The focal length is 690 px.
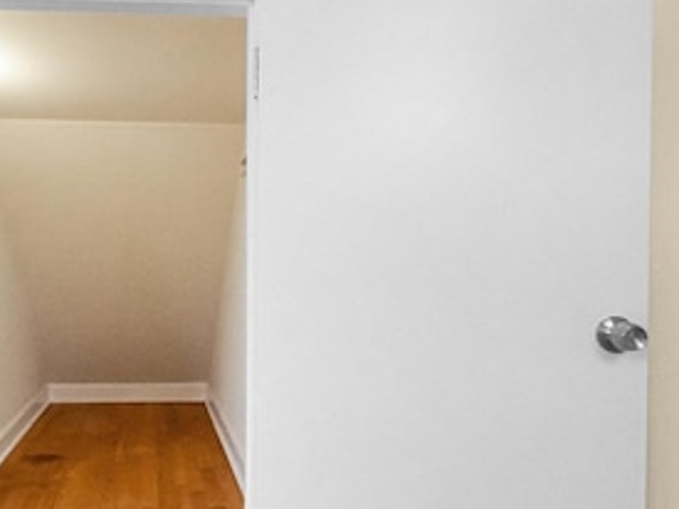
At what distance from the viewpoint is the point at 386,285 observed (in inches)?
63.9

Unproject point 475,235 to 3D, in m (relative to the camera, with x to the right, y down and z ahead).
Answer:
(0.30, -0.04, 1.65)

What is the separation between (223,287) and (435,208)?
2957 mm

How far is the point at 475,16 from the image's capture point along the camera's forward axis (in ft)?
5.46

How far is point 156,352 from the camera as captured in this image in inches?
194

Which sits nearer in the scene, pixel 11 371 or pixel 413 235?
pixel 413 235

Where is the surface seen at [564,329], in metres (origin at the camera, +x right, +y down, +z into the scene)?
(0.50, 0.18, 1.68)

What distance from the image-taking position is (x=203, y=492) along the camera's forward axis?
3085 millimetres

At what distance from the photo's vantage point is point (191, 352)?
5.00 m

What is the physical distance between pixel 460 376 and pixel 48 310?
3.57 m

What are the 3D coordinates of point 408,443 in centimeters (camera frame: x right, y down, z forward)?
(15, 44, 162)

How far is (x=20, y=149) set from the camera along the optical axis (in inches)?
141

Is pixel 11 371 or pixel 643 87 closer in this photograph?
pixel 643 87

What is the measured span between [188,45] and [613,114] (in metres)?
1.62

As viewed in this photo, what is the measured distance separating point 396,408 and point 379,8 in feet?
3.03

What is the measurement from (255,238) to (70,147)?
2.48 m

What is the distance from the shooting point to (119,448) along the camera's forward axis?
3.78 meters

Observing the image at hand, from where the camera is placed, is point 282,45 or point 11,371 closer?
point 282,45

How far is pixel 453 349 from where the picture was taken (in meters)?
1.64

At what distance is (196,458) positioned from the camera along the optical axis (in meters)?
3.68

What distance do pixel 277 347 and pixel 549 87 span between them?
2.82 feet
